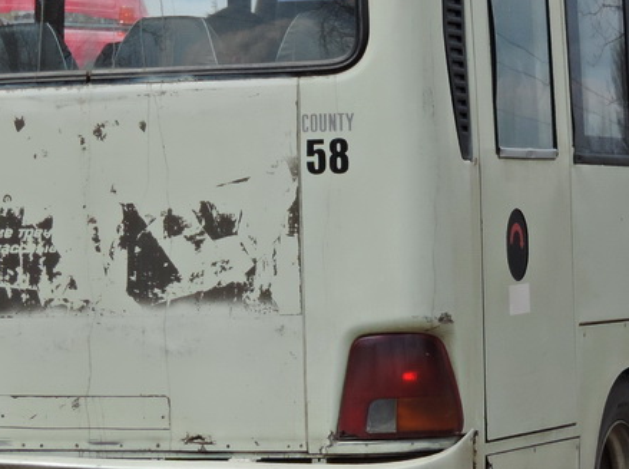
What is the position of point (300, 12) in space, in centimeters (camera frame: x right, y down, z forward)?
(-5, -71, 679)

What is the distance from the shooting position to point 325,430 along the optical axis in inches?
262

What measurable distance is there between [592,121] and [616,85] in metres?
0.32

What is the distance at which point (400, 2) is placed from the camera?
6.63 meters

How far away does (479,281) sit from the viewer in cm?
681

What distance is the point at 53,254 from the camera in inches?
277

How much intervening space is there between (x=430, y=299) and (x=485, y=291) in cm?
33

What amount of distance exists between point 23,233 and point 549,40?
77.1 inches

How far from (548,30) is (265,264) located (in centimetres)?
147

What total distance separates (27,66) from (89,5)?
0.30m

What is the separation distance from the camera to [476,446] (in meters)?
6.74

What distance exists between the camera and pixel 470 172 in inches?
267

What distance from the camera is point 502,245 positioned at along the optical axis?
698cm

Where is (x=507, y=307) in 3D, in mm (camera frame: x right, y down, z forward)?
(635, 240, 6991)

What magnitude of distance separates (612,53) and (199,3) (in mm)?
1877

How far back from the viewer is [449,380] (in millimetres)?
6630

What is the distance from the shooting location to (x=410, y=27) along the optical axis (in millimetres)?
6624

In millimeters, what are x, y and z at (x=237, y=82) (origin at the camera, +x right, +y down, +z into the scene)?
(-247, -485, 6791)
